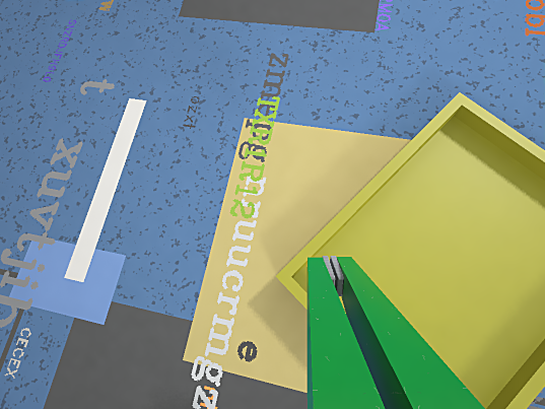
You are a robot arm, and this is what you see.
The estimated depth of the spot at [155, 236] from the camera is 229 millimeters.
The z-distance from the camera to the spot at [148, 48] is 271 millimeters.
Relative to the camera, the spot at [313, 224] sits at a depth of 220 millimeters.
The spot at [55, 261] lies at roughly 231 millimeters from the camera.
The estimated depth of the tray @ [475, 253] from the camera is 203 millimeters.
